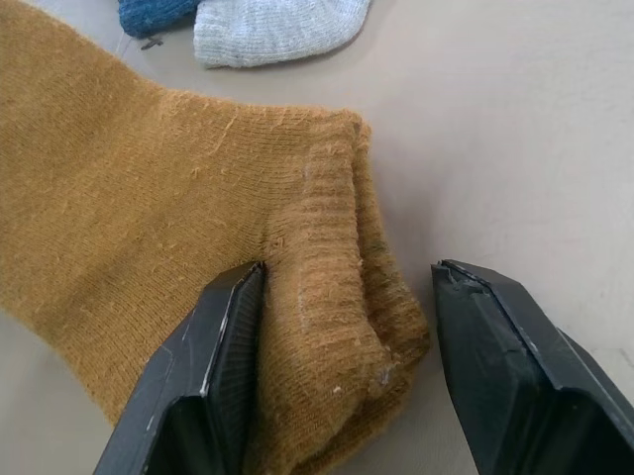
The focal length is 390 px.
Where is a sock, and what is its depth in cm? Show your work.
Position in the image: (239, 34)
Edge pixels: (194, 33), (356, 33)
Span in the image = 356 - 194 = 162 px
Physical span: about 5.3 cm
Distance = focal length * physical span / span in the image = 390 * 5.3 / 162 = 12.8 cm
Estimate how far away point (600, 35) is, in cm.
11.9
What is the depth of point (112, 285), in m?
0.102
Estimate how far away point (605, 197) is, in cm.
9.8
